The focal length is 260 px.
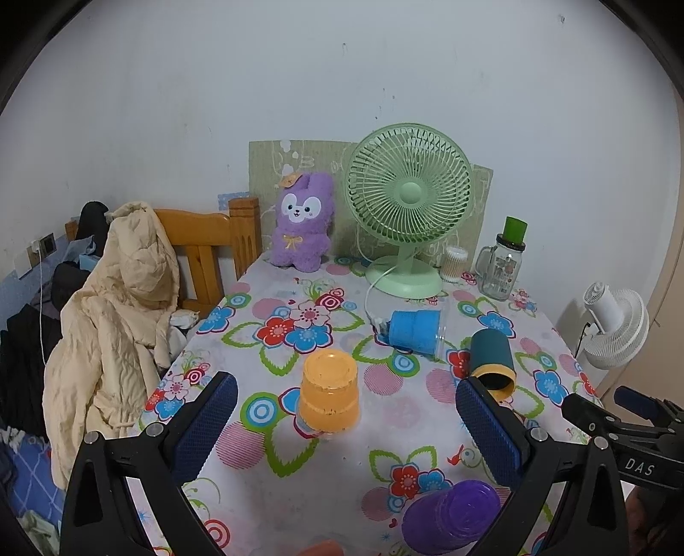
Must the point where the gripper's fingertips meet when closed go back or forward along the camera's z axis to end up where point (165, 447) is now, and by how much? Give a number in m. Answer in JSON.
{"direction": "back", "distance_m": 0.074}

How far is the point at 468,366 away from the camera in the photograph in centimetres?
36.8

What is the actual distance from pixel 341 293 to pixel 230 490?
0.403 m

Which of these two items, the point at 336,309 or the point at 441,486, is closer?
the point at 441,486

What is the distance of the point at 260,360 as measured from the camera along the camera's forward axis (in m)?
0.354

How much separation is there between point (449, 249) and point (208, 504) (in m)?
0.653

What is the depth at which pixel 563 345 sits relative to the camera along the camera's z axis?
41.1 cm

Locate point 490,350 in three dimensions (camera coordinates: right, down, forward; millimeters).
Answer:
(204, 72, 322)

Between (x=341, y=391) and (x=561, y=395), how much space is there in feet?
1.230

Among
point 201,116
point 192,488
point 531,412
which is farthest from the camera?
point 201,116

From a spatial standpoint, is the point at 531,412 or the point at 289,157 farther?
the point at 289,157

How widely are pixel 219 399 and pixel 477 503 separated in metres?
0.191

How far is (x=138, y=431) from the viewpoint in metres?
0.216

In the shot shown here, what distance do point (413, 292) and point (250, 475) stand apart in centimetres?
43.9

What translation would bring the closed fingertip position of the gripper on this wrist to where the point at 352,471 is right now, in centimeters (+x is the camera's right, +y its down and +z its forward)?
(0.8, 14.3, 9.9)

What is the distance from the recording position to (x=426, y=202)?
38.5 centimetres

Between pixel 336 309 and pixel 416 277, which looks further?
pixel 416 277

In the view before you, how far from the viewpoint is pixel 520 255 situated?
19.39 inches

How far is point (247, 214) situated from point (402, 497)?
628mm

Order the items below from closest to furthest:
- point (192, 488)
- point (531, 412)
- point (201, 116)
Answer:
point (192, 488) < point (531, 412) < point (201, 116)

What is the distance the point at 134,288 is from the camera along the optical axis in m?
0.492

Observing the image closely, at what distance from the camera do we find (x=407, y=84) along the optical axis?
0.440 metres

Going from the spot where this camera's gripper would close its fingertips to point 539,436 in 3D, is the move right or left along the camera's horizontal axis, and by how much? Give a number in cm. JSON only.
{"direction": "right", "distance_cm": 6.4}

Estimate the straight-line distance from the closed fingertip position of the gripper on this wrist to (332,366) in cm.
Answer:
12.7

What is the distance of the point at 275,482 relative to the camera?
0.211m

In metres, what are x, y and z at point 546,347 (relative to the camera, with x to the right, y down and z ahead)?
(0.403, 0.098, 0.406)

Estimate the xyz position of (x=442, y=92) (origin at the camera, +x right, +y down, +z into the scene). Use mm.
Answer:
(227, -480, 439)
